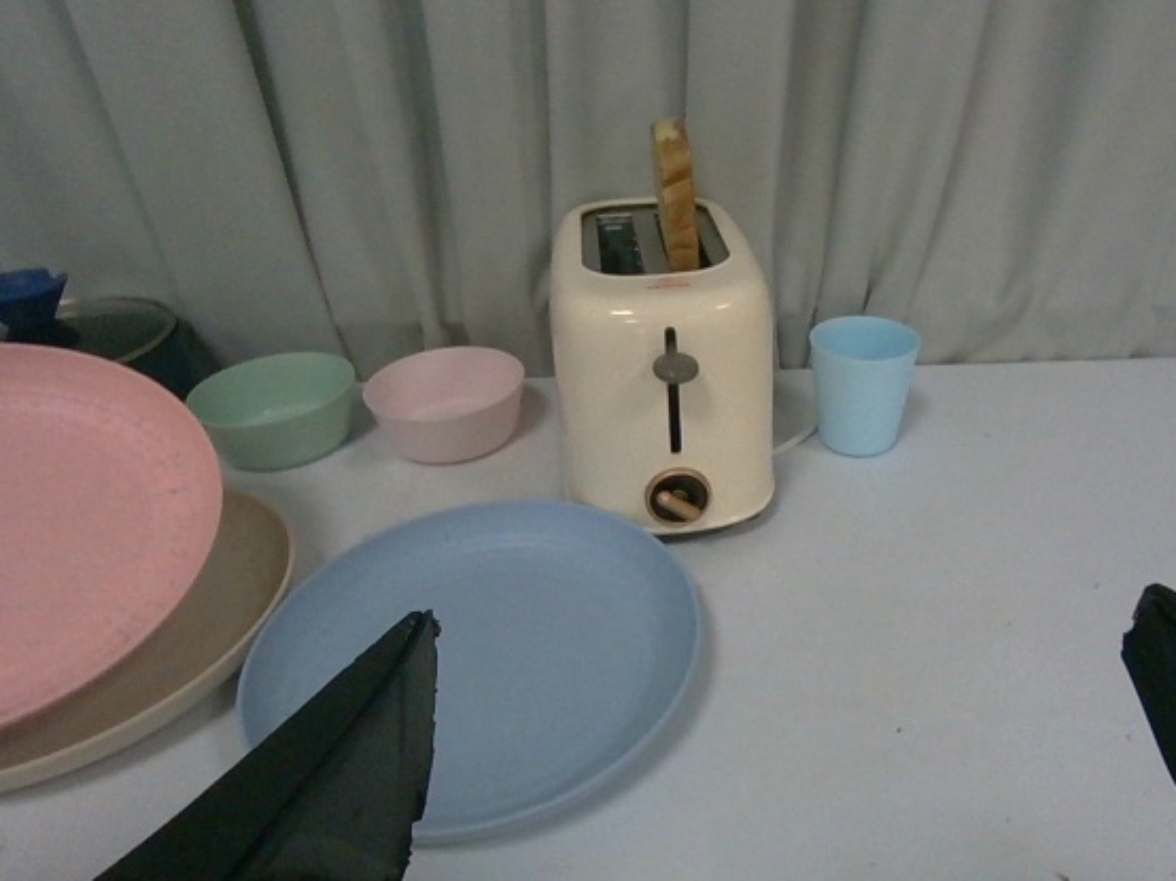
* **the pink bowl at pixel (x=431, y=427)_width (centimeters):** 11
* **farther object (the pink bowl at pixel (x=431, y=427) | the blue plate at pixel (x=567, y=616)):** pink bowl
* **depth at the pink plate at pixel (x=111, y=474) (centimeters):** 45
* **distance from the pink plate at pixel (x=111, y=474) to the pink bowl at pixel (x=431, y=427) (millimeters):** 197
